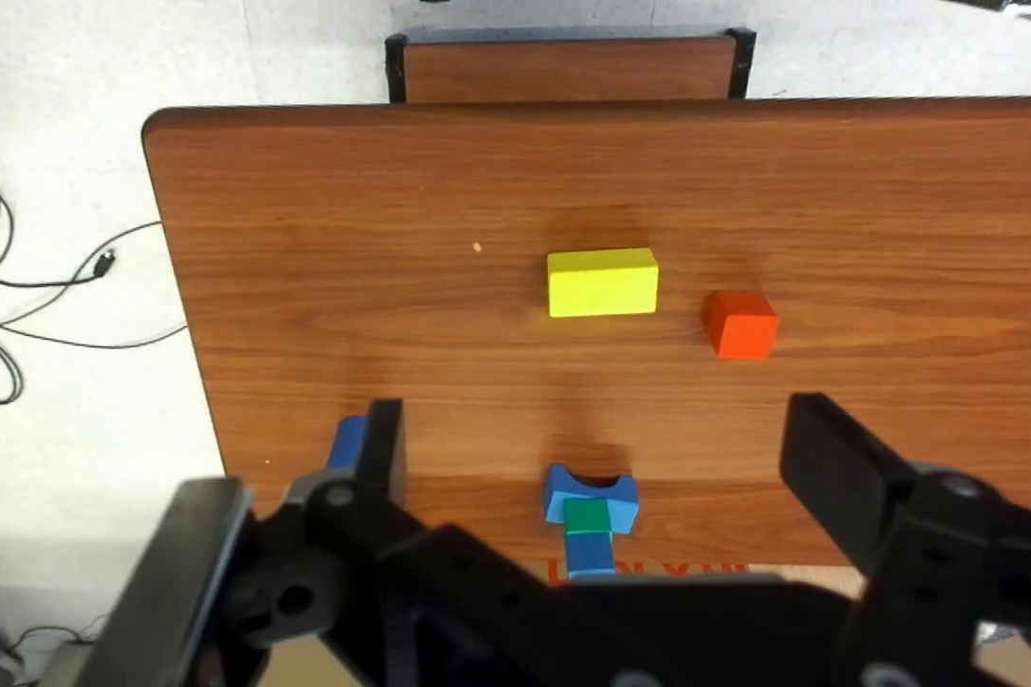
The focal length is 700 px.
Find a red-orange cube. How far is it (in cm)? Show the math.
Position in the image: (743, 325)
Opposite edges: (704, 325), (778, 325)
Size in the image = 778 - 704 = 74 px
True size ≈ 4.3 cm
Depth = focal length * true size / size in the image = 700 * 4.3 / 74 = 40.7 cm
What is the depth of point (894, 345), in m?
0.441
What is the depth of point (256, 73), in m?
1.117
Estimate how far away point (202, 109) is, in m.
0.396
